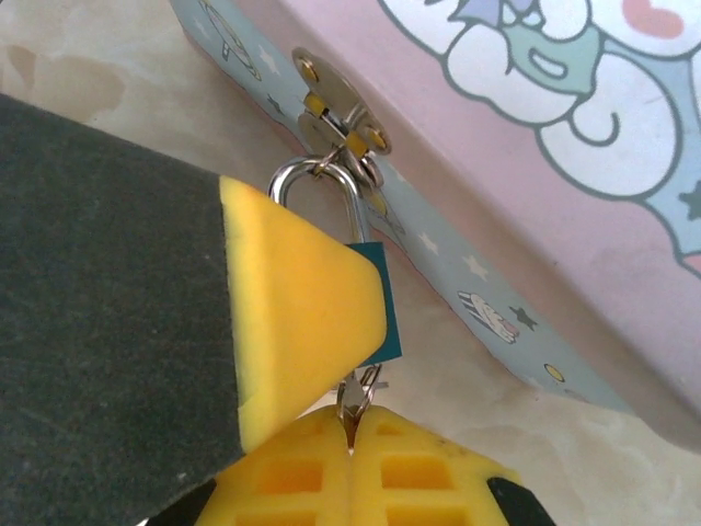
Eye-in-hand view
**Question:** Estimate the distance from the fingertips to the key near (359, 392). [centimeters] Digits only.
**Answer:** 1.0

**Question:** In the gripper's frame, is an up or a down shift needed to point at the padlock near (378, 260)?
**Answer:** up

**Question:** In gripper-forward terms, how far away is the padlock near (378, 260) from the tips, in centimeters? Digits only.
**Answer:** 1.1

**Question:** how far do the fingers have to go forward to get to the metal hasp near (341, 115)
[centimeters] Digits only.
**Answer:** 1.1

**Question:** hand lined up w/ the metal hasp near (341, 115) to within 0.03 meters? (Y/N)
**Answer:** N

